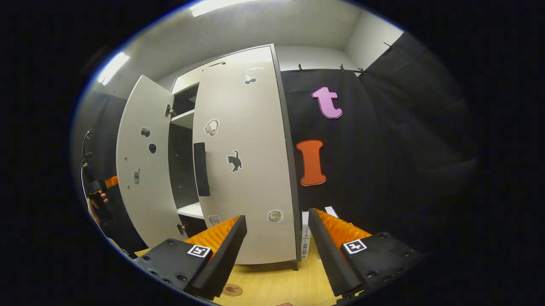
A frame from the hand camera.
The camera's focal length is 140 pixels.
- Tell me which of pixel x=210, y=99 and pixel x=371, y=116 is more distant from the lens.
- pixel x=371, y=116
- Estimate depth: pixel x=203, y=119. No need to be exact. Say it as you would aloud.
- four hundred twenty-eight millimetres
- Say how far the slim white box at x=304, y=238 is from pixel x=210, y=99. No need to be exact. Say it as you would aloud.
- seven hundred forty-eight millimetres
- how far is it pixel x=371, y=116 to pixel x=381, y=127
No need to be exact. Say it as you would aloud.
- one hundred eighteen millimetres
